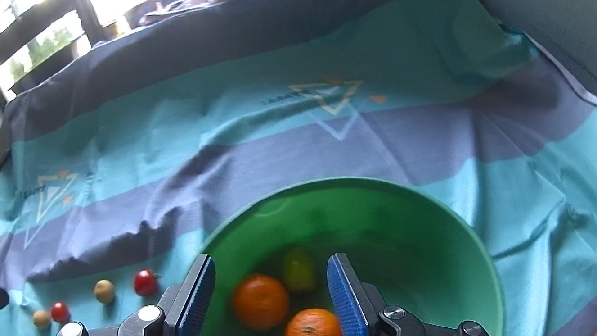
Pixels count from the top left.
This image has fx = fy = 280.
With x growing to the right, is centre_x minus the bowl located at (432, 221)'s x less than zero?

yes

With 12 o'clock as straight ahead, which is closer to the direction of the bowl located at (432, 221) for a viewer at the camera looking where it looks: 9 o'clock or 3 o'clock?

3 o'clock

